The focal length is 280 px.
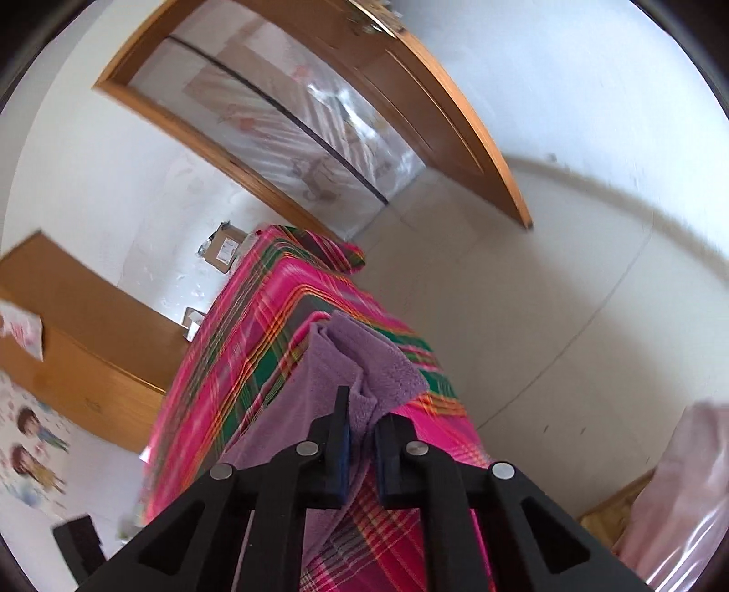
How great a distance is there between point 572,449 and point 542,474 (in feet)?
0.322

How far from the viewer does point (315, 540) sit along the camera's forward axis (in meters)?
0.113

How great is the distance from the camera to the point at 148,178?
3.262ft

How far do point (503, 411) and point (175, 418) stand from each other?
0.828 metres

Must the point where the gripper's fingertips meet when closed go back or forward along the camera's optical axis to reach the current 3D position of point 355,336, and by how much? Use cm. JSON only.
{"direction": "forward", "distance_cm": 3.4}

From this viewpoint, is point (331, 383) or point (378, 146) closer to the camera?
point (331, 383)

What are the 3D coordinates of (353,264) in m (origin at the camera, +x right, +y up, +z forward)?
(-0.023, 0.147, 0.745)

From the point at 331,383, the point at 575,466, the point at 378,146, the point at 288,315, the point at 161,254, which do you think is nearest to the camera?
the point at 331,383

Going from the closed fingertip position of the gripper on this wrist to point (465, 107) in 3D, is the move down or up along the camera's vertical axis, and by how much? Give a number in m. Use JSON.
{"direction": "up", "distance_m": 0.637}

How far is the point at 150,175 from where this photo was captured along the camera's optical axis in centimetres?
98.9

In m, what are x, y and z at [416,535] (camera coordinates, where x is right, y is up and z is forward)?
(0.022, -0.087, 0.086)

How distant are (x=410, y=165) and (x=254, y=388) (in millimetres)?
1828

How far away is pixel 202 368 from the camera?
1.424 ft

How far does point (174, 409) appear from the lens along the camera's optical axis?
48.7cm

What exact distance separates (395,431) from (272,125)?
1748 millimetres

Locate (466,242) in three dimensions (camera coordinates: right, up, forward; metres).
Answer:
(0.444, 0.327, 1.108)

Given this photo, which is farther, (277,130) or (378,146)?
(378,146)

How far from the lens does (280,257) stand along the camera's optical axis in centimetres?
37.0

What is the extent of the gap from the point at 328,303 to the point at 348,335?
0.347 feet

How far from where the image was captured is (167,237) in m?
1.216

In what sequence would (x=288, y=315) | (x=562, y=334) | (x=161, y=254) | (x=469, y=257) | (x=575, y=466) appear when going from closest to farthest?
(x=288, y=315), (x=575, y=466), (x=562, y=334), (x=469, y=257), (x=161, y=254)

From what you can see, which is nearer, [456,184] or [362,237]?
[456,184]

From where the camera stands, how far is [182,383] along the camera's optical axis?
0.523 meters

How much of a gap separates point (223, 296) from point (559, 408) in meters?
0.887

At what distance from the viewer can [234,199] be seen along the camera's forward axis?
1241 mm

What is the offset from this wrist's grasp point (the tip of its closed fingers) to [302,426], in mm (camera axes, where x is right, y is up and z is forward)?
(-35, -24, 19)

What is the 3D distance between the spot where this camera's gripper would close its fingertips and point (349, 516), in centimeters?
6.3
